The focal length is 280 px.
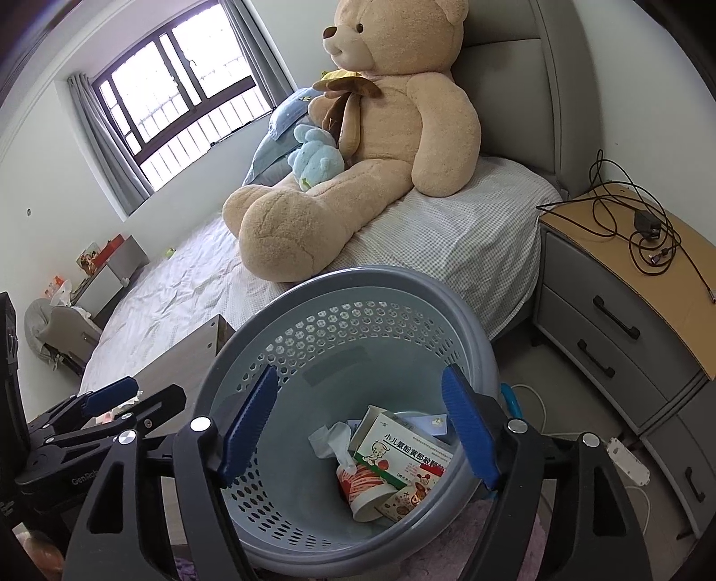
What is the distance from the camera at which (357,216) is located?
579mm

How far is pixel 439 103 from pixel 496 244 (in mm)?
359

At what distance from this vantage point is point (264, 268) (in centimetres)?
44.2

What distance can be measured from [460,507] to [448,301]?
0.13 metres

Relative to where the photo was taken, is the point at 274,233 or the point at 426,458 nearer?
the point at 426,458

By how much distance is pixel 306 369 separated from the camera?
0.33 m

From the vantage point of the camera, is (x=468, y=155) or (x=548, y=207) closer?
(x=548, y=207)

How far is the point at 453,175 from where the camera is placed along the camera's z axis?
547mm

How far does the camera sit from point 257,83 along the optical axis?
1.41 m

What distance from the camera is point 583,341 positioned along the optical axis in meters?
0.49

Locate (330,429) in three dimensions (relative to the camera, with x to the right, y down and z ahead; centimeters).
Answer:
(-4.1, 17.7, 36.4)

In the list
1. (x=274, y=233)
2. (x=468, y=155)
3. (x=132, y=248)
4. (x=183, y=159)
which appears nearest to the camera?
(x=274, y=233)

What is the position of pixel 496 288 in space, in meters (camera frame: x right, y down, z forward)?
(0.281, -0.034, 0.513)

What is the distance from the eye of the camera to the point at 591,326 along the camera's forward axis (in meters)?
0.45

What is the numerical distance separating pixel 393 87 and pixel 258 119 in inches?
49.51

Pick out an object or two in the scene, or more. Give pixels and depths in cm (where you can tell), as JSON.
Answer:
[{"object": "nightstand", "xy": [627, 291]}, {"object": "power strip", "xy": [627, 461]}, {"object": "medicine box", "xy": [403, 452], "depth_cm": 30.5}, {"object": "red-and-gold snack wrapper", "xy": [410, 496], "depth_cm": 26.9}, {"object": "paper cup", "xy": [365, 490], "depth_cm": 28.6}, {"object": "white tissue", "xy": [331, 440], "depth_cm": 35.1}]

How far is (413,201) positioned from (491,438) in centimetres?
62.2

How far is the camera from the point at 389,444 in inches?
12.39
